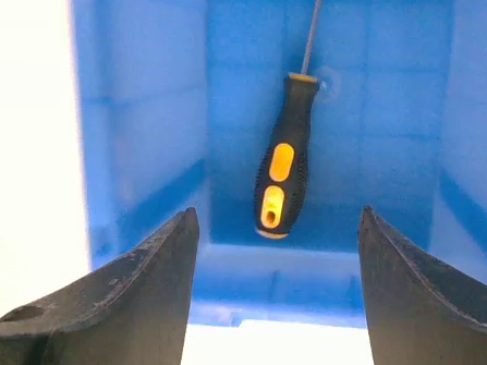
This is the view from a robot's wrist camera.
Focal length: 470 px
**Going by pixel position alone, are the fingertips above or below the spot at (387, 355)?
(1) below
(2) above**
(2) above

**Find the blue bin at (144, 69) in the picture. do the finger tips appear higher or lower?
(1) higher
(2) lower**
(2) lower

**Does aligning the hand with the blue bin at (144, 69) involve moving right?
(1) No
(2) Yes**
(1) No

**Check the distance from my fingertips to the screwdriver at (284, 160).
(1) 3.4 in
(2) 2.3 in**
(1) 3.4 in

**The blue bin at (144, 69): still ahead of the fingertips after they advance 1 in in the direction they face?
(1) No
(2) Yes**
(2) Yes

